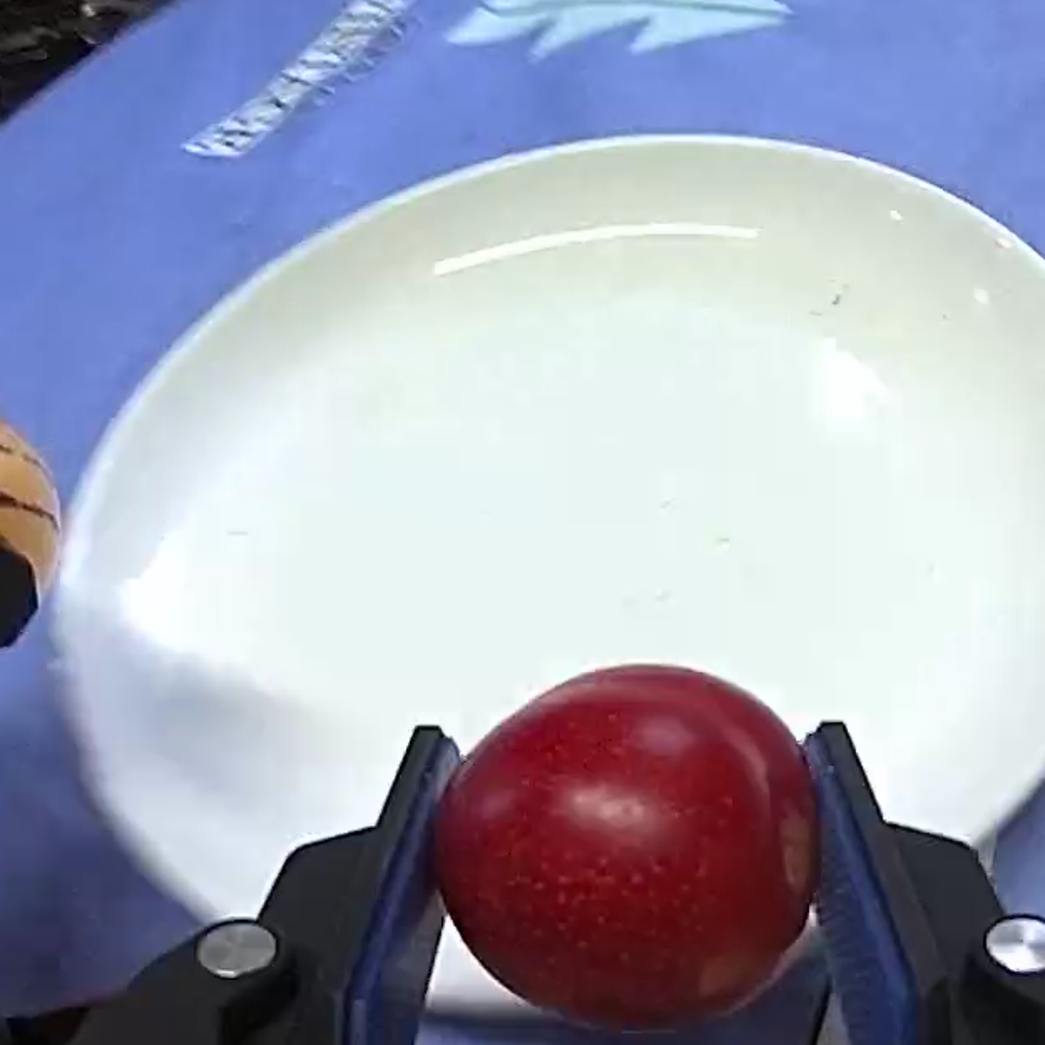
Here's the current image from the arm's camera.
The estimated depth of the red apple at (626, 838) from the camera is 9.0 centimeters.
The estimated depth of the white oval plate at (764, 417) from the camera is 26.3 centimeters.
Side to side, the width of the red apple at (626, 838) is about 3.8 centimeters.
